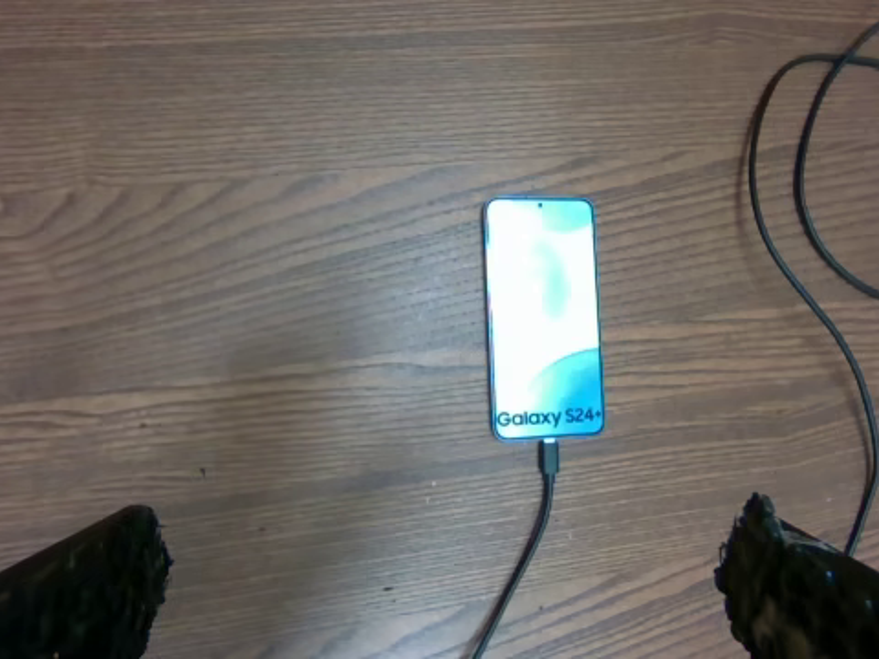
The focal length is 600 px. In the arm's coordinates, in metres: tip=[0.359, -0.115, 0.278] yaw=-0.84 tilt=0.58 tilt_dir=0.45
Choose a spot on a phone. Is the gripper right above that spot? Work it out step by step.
Phone: pixel (537, 229)
Where the gripper would land: (370, 424)
Offset right in the image ≈ 0.107 m
Offset up in the image ≈ 0.130 m
Image right, in the arm's axes = (cos(yaw), sin(yaw)) = (cos(-0.84), sin(-0.84)) = (0.667, -0.745)
Image up, in the arm's axes = (-sin(yaw), cos(yaw)) = (0.745, 0.667)
Move = offset right × image right + offset up × image up = 0.107 × (0.667, -0.745) + 0.130 × (0.745, 0.667) = (0.168, 0.007) m
Target = tip + move = (0.359, -0.115) + (0.168, 0.007) = (0.527, -0.108) m
Length of the move = √(0.168² + 0.007²) = 0.168 m
Lined up (within 0.02 m)? 0.168 ≥ 0.02, so no
